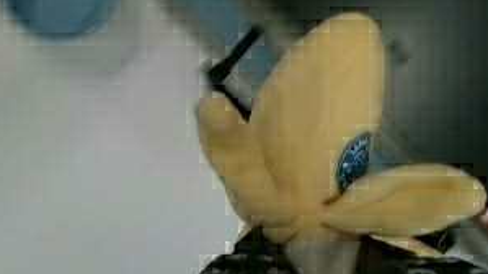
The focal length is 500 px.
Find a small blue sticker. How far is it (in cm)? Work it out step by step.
Pixel: (353, 165)
Edges: (345, 189), (363, 134)
Size in pixels = sqrt((363 - 345)^2 + (189 - 134)^2) = 58 px
True size: about 2.0 cm
Distance = focal length * true size / size in pixels = 500 * 2.0 / 58 = 17.2 cm
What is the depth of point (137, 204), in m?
0.48
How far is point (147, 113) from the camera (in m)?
0.48
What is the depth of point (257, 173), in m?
0.17
